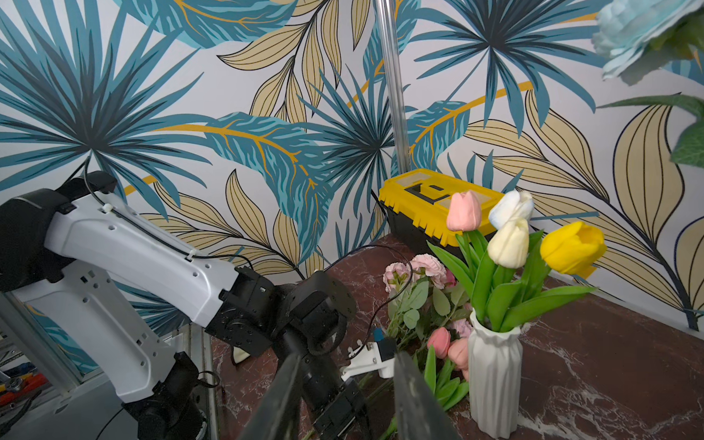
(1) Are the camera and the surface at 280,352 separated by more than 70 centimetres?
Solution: no
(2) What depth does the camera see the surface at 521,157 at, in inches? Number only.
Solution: 23.4
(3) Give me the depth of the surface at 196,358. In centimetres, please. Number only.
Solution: 59.0
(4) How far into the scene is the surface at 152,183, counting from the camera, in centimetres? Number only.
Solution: 57.9
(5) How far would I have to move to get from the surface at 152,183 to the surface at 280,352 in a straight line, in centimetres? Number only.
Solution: 49.5
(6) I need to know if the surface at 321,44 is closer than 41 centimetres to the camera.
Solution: no
